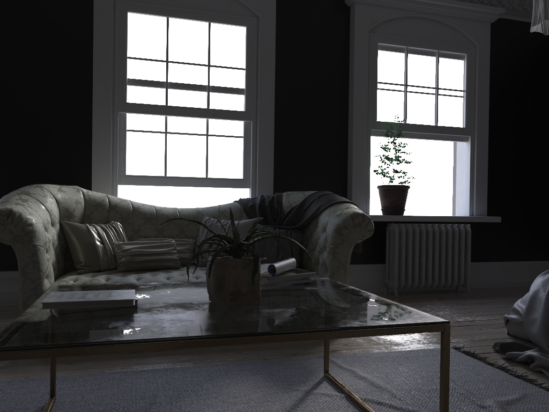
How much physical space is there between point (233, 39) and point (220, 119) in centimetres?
87

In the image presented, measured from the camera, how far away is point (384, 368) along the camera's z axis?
285cm

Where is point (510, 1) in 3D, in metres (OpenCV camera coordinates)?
(3.03, -2.74, 6.09)

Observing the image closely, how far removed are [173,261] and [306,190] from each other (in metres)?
2.03

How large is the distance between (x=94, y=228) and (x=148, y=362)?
137 centimetres

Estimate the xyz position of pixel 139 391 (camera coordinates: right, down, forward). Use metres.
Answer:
(-0.69, 0.90, 2.44)

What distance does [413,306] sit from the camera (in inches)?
190

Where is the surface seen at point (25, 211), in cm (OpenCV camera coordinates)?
(-166, -3, 317)

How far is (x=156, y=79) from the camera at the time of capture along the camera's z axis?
484 centimetres

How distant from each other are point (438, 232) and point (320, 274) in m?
2.22

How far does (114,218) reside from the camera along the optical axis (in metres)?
4.14

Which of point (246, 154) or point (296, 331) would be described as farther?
point (246, 154)

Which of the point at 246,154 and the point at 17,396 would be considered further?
the point at 246,154

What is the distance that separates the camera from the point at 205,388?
2489mm

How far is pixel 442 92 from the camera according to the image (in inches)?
228

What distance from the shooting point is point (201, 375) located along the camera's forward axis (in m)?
2.68

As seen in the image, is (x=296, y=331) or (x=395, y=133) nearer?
(x=296, y=331)

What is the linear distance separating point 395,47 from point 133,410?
4907 mm

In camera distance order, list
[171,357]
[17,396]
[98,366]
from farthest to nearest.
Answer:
[171,357] → [98,366] → [17,396]

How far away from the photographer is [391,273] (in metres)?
5.40

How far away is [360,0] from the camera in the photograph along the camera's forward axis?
5.37 metres

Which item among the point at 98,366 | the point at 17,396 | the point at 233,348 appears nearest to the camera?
the point at 17,396

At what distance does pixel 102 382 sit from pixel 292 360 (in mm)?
1121
